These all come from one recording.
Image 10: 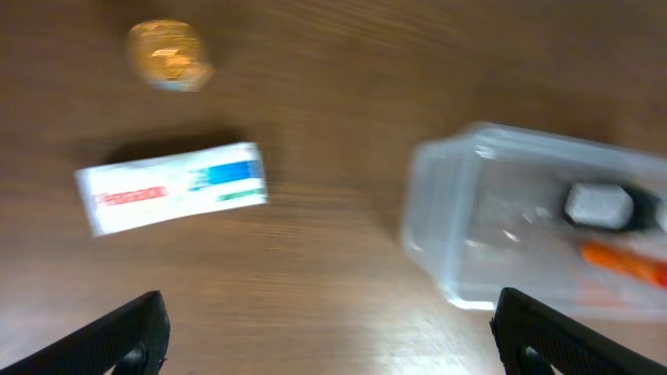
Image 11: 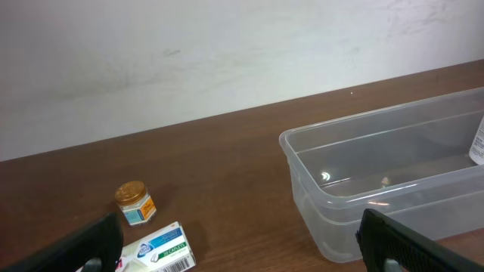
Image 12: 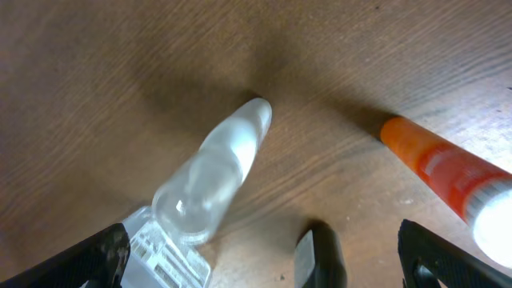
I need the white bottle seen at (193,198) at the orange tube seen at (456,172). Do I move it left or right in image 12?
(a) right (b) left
a
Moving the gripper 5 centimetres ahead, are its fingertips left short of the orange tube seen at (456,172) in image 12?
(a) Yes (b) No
b
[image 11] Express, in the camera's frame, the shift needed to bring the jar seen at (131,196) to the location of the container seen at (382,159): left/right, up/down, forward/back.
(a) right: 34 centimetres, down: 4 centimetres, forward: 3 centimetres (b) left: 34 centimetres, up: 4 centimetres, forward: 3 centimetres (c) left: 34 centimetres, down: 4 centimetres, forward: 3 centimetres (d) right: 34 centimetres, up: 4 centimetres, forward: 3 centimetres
d
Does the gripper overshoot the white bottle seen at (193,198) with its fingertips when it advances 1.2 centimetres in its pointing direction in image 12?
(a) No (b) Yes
a
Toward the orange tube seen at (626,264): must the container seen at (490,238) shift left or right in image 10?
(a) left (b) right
b
